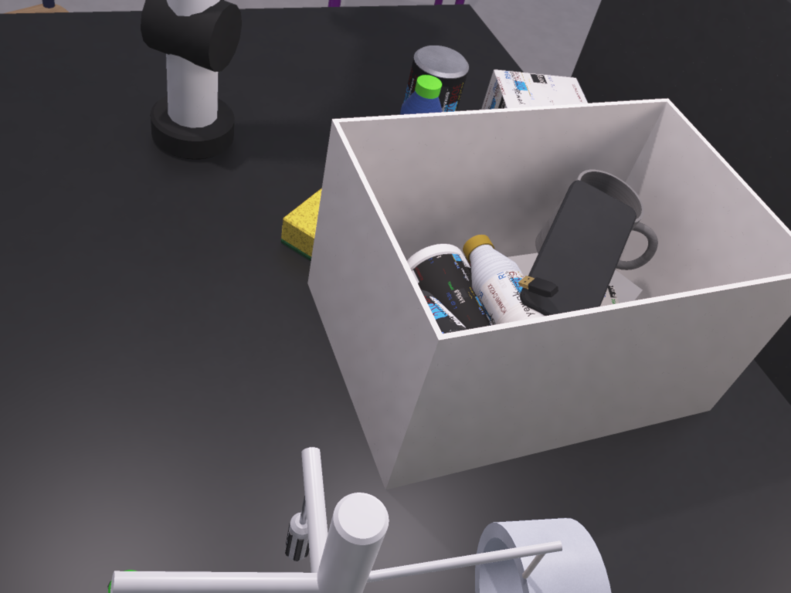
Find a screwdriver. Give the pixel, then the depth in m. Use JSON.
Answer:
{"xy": [297, 536], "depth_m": 0.551}

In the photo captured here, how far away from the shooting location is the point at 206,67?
0.890 m

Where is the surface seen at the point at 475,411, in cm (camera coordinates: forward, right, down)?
(66.2, 6.7, 9.7)

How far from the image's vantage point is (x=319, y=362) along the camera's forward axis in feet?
2.628

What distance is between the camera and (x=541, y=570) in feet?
1.420

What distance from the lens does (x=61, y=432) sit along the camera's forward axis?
2.288 feet

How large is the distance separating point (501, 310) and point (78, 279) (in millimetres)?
437

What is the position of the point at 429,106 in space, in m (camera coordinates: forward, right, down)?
(0.947, 0.041, -0.228)

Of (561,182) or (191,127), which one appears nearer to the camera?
(561,182)

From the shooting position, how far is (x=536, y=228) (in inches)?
36.74

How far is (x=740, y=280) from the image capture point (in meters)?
0.783

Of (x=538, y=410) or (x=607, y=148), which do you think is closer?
(x=538, y=410)

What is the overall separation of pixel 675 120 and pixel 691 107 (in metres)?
0.558

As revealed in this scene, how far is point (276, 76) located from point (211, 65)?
0.846 ft

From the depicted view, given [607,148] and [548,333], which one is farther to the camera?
[607,148]

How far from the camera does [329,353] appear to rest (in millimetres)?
811

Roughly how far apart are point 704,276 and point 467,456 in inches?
12.80

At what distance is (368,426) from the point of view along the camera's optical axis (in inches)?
29.04
